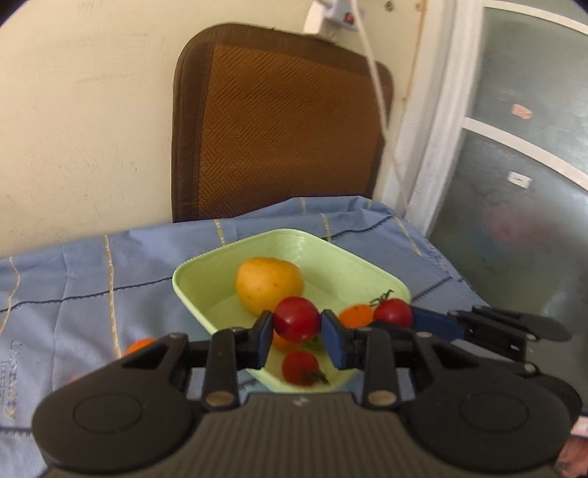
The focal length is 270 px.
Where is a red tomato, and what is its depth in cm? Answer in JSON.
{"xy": [297, 318], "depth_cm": 14.2}
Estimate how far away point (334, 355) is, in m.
0.112
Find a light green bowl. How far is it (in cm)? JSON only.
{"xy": [368, 268], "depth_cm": 28.4}
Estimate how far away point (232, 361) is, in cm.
7.8
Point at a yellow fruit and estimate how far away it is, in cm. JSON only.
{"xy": [268, 283], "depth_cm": 23.3}
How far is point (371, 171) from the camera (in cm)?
51.1
